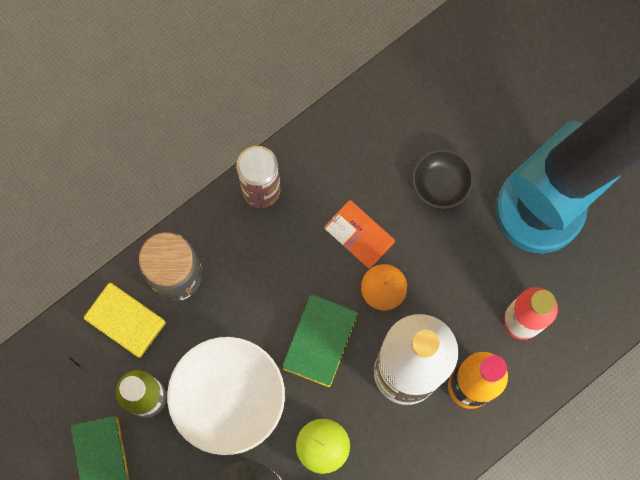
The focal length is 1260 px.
the bowl at 226,396 z distance from camera (m): 1.69
range the sponge at 125,320 to the bowl at 226,396 (m): 0.17
the sponge at 125,320 camera range (m): 1.69
depth at the bottle at 415,359 (m): 1.42
point 366,100 camera range (m): 1.78
distance from camera to point 596,373 (m): 1.70
distance from camera to point 149,217 (m): 2.50
